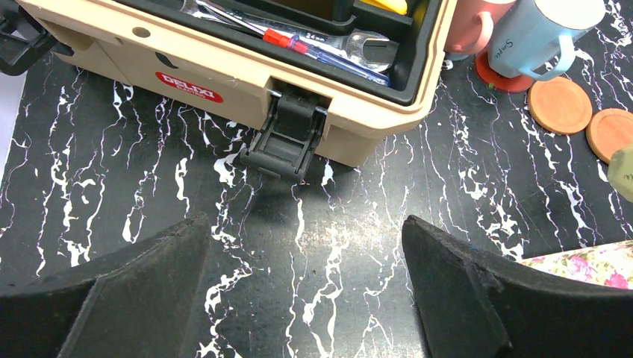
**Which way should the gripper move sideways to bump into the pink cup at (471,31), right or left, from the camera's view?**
right

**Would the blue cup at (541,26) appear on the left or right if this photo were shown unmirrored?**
right

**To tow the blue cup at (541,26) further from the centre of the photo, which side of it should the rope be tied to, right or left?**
right

